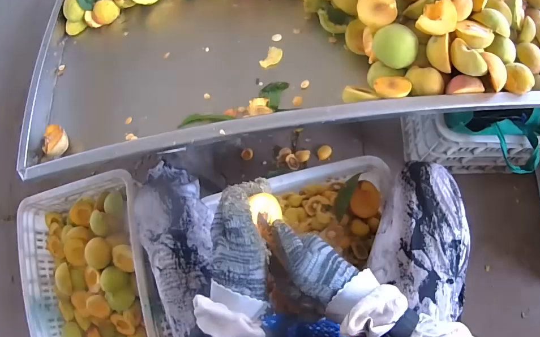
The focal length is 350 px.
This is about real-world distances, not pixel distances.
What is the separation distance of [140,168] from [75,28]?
0.463 metres

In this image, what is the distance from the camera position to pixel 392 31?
0.436 m

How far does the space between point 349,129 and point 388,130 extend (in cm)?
10.9

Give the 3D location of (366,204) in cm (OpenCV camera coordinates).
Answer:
(17.8, 6.5, 62.3)

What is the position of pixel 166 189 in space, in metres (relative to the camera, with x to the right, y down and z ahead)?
(-0.161, 0.031, 0.520)

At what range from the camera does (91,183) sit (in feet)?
2.316

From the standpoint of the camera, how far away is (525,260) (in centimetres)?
74.1

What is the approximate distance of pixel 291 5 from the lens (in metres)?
0.571

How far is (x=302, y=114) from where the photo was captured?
17.52 inches

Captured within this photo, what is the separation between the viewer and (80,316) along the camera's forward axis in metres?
0.708

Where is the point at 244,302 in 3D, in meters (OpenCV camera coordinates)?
(-0.030, 0.138, 0.342)

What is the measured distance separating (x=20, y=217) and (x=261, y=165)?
0.678 m

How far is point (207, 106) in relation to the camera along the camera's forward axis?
1.719 feet

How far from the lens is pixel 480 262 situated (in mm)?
764

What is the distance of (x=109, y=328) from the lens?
714 mm

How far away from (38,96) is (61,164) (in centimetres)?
19.9

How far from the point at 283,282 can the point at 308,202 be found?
0.286 m
